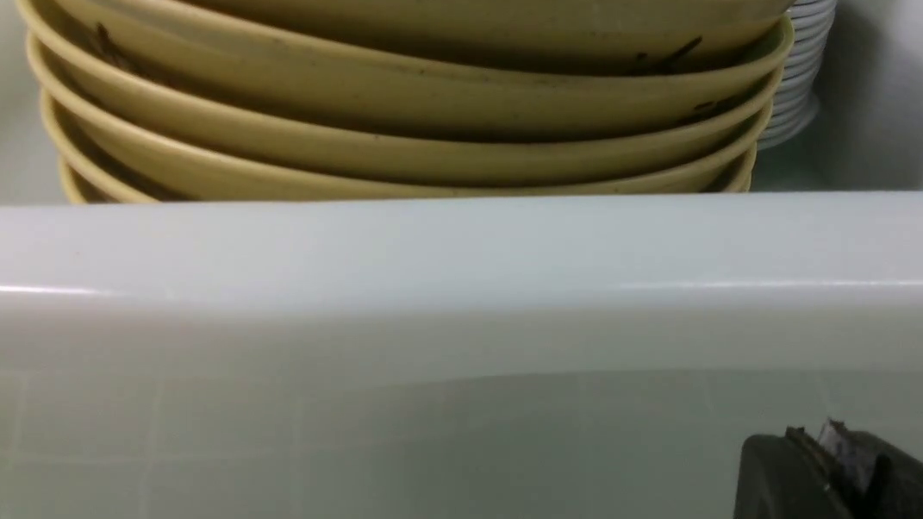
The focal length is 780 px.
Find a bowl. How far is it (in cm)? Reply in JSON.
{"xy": [297, 76], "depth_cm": 13.9}
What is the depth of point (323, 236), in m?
0.122
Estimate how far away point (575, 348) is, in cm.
12.1
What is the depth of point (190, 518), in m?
0.172
